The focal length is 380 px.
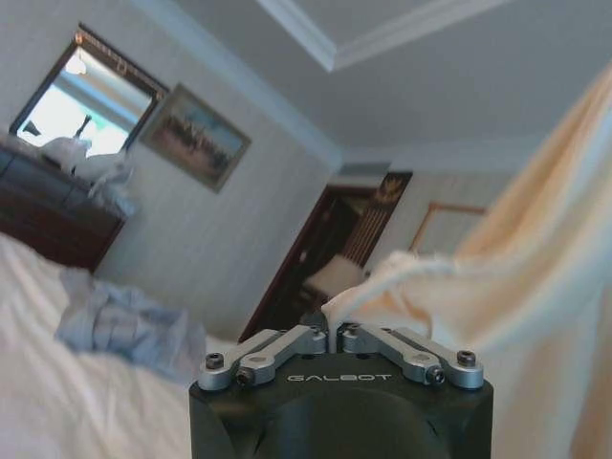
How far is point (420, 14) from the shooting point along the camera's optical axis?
207.2 cm

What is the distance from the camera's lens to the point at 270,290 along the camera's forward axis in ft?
12.46

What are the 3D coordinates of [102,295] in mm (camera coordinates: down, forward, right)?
(163, 1007, -550)

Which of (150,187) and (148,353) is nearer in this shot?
(148,353)

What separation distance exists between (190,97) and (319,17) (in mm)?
1338

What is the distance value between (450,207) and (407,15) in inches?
48.91

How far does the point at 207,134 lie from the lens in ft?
11.01

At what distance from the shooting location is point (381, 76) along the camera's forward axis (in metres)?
2.58

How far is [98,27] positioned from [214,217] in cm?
172.4

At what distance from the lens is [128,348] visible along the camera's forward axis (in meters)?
0.91

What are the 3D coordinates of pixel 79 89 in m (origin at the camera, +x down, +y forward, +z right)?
(-1.088, 2.800, -1.706)

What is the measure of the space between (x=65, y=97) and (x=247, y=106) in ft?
4.76

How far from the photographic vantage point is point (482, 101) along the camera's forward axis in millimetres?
2304

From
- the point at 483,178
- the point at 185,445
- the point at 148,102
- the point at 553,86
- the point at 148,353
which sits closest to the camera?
the point at 185,445

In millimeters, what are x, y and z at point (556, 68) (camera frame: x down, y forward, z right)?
(-815, 1831, 1219)

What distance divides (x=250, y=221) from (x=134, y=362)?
2812 millimetres

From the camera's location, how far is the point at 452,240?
2.46m

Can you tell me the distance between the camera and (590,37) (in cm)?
161.5

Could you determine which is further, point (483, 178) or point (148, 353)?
point (483, 178)

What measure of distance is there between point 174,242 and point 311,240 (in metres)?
1.34

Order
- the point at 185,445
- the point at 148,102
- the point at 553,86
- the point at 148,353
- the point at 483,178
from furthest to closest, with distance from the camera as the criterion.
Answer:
the point at 148,102, the point at 483,178, the point at 553,86, the point at 148,353, the point at 185,445

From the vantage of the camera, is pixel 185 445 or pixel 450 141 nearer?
pixel 185 445

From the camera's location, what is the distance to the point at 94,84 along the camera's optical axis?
284.2 cm
